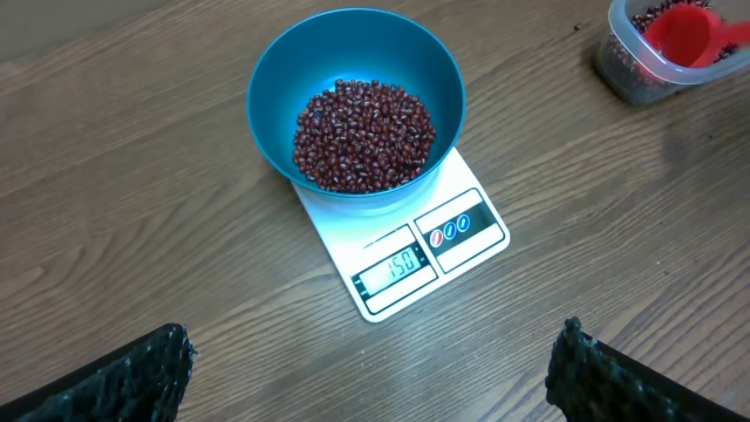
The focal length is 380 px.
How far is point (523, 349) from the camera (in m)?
0.331
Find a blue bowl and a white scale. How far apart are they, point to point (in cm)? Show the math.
Blue bowl: at (356, 103), depth ≈ 34.5 cm
White scale: at (436, 246), depth ≈ 34.1 cm
Difference across the image ≈ 14.7 cm
Depth difference = 34.5 - 34.1 = 0.4 cm
Total distance = √(difference across the image² + depth difference²) = √(14.7² + 0.4²) = 14.7 cm
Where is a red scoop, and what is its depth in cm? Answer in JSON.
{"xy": [686, 32], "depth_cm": 37.8}
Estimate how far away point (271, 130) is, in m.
0.315
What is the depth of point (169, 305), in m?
0.340
